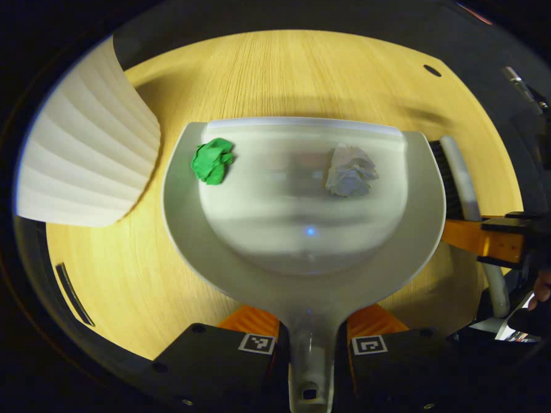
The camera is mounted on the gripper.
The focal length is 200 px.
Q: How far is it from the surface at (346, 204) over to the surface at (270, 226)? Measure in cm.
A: Straight line: 6.5 centimeters.
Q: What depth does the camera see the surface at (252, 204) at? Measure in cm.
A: It's 15.9 centimeters away.
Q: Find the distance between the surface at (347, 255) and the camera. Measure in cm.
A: It's 14.1 centimeters away.
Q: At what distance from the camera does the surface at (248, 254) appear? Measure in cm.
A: Depth: 14.8 centimeters.
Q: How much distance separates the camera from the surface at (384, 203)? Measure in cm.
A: About 14.7 centimeters from the camera.
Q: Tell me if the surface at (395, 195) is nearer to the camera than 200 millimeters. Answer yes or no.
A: Yes
